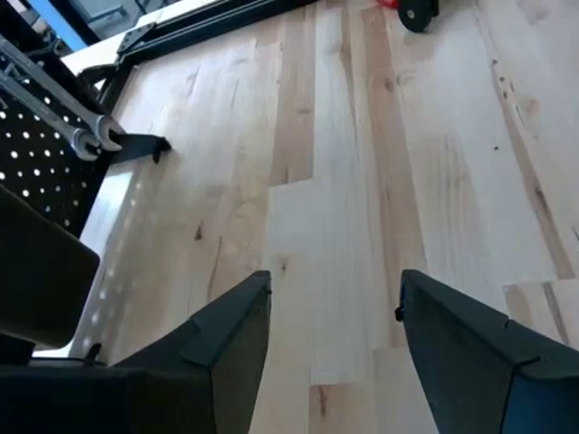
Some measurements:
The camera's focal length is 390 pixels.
### Which is closest to the camera between the surface at (252, 77) and the surface at (426, 211)?
Closer: the surface at (426, 211)

### Which is closest to the camera between the surface at (121, 66) and the surface at (209, 295)?
Closer: the surface at (209, 295)

### Which is closest to the camera between the surface at (478, 166) and the surface at (392, 115)?
Closer: the surface at (478, 166)

### The surface at (368, 176) — depth, in centimeters?
Roughly 33.6 centimeters.

